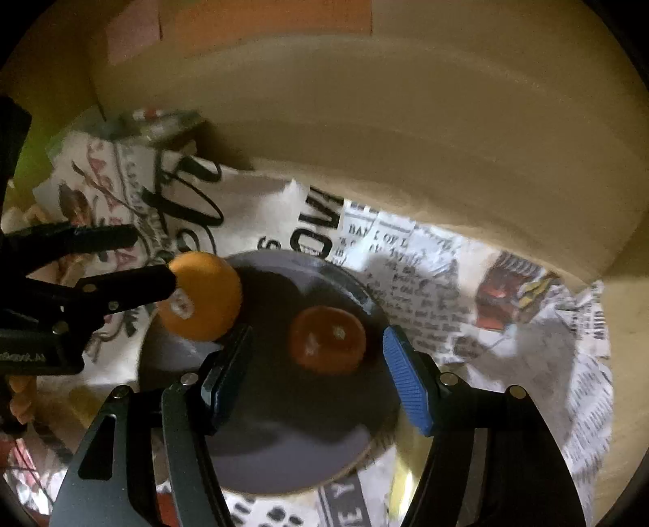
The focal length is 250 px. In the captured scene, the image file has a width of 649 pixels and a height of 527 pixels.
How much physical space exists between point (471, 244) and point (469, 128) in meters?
0.114

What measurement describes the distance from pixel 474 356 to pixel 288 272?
0.182 meters

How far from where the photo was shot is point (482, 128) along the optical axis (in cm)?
14.1

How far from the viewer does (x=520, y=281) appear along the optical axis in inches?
8.10

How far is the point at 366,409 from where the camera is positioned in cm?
14.3

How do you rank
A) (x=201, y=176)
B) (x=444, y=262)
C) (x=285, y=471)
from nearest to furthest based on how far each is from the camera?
(x=285, y=471), (x=201, y=176), (x=444, y=262)

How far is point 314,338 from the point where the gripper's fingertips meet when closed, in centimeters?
1.6

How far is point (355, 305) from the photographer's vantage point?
0.191 meters

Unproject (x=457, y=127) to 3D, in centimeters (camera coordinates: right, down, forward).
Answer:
(11.0, -11.1, 15.2)

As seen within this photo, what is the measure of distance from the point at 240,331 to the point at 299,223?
159mm

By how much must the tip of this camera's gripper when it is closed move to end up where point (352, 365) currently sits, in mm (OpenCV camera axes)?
(21, 24, 18)

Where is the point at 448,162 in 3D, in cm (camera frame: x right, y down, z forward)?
(11.0, -9.0, 17.8)

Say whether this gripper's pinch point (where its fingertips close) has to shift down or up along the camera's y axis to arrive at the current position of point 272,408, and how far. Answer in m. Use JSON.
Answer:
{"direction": "down", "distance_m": 0.060}

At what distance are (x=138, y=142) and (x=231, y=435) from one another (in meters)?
0.260

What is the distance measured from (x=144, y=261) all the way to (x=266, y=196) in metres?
0.168

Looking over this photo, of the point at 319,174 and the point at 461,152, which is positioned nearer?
the point at 461,152

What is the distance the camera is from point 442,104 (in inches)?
5.65

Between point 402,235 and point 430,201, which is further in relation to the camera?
point 402,235

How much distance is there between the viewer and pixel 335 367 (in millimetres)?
144

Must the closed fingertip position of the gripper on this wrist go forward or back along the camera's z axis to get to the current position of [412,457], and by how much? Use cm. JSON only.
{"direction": "back", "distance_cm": 1.8}

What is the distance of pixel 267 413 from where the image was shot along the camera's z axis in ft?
0.491

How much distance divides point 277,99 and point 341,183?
0.106 meters

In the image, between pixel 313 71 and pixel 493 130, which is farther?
pixel 313 71

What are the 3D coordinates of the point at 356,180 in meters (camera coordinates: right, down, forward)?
(0.037, -0.086, 0.230)

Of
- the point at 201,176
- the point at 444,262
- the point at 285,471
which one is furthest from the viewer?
the point at 444,262

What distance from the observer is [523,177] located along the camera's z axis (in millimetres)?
148

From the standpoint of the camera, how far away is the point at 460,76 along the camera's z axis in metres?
0.119
